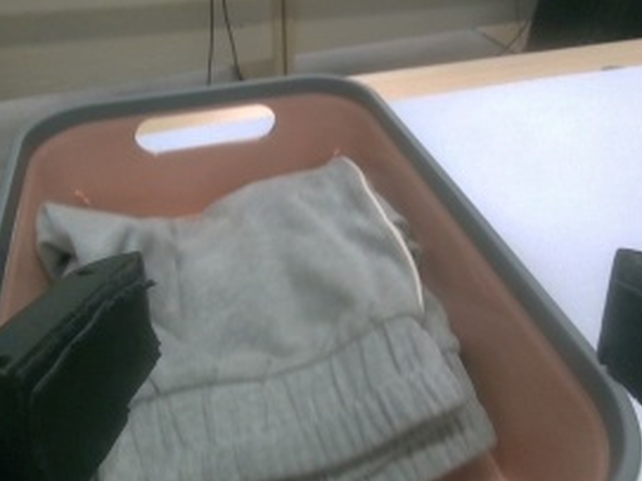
**camera to the spot at (190, 216) distance pls
Answer in metres.**
about 0.328 meters

**Between the spot at (479, 20) and the spot at (190, 216), how far is it in metres?**
about 1.669 meters

**If I'm looking through this camera, how far away is the spot at (5, 472) in metres?**
about 0.061 meters

**What's the camera's distance to the spot at (280, 311) in metres?**
about 0.243 meters

**depth from camera for the spot at (55, 5)
Answer in metres.**
about 1.211 meters

**whats closer to the camera the spot at (479, 20) or the spot at (541, 259)**
the spot at (541, 259)

**Let me know the depth of the spot at (91, 86). Answer in metres.**
about 1.372 meters

**Find the distance between the spot at (5, 472) and the spot at (541, 259). Answer in metres.**
about 0.324 meters

